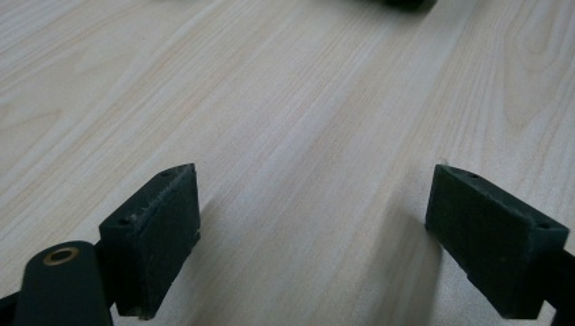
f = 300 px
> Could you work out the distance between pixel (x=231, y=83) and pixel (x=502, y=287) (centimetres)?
approximately 11.9 cm
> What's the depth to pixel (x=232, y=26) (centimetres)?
approximately 15.2 cm
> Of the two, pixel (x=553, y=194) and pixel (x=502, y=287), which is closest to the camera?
pixel (x=502, y=287)
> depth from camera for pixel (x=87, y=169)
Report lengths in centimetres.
approximately 11.4 cm
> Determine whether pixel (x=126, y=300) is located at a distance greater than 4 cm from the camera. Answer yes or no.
yes
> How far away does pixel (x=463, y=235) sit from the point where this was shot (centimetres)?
approximately 7.5 cm
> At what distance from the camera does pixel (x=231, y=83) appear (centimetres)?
approximately 13.4 cm
